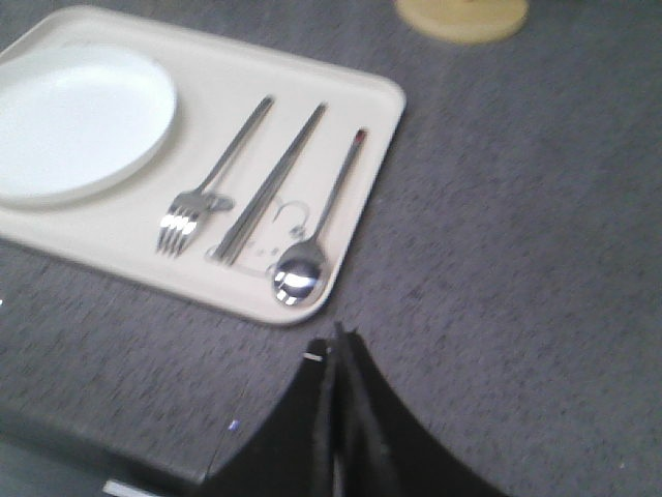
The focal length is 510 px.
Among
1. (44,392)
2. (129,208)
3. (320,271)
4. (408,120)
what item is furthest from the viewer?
(408,120)

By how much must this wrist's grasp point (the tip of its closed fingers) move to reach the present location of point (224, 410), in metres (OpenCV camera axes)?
(-0.063, 0.069, 0.182)

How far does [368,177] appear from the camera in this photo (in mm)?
418

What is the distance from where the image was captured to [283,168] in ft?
1.39

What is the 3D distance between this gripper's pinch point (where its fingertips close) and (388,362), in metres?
0.21

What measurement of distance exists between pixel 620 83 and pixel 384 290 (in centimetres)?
36.4

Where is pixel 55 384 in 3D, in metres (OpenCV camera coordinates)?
(-0.161, 0.088, 0.304)

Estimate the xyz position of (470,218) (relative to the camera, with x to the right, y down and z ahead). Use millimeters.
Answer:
(112, -14, 399)

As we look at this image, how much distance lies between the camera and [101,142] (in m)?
0.43

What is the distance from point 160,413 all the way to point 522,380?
219mm

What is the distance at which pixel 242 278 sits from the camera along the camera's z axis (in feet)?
1.17

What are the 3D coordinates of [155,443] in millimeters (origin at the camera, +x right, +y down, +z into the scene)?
(-96, 115, 286)

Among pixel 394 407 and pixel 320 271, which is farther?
pixel 320 271

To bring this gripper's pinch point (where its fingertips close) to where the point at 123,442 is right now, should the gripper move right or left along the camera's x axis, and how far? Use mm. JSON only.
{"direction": "left", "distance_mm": 116}

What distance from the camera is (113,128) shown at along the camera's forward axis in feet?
1.46

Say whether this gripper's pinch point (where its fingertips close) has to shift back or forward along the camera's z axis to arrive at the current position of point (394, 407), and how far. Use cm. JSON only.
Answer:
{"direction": "back", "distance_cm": 3.4}

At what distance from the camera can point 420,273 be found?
365 millimetres

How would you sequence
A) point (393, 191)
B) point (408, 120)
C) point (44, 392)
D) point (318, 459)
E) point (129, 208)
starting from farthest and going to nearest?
point (408, 120), point (393, 191), point (129, 208), point (44, 392), point (318, 459)

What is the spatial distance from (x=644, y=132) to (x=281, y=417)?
512 mm

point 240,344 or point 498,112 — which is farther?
point 498,112

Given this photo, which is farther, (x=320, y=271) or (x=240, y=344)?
(x=320, y=271)

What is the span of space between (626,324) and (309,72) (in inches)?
13.67

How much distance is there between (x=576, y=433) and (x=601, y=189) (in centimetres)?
21.5

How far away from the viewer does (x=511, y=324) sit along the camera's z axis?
1.121 ft

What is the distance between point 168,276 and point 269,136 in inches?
6.40

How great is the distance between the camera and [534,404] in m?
0.31

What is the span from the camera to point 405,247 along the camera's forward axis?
37.9cm
